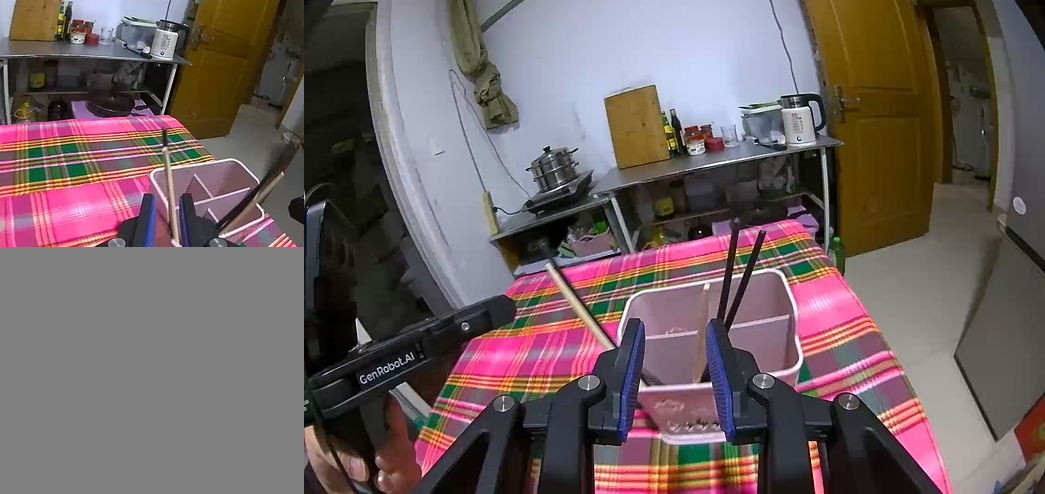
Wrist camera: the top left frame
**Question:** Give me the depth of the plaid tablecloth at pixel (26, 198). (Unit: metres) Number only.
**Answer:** 0.33

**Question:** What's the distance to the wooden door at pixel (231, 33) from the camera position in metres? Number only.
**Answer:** 1.57

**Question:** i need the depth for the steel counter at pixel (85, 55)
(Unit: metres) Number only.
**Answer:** 1.12

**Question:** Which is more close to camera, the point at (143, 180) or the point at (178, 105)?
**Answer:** point at (143, 180)

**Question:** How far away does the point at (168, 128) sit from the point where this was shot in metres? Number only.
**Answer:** 0.65

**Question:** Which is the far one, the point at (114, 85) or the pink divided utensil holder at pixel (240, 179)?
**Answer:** point at (114, 85)

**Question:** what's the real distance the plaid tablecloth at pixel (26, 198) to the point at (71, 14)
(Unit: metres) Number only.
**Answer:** 1.39

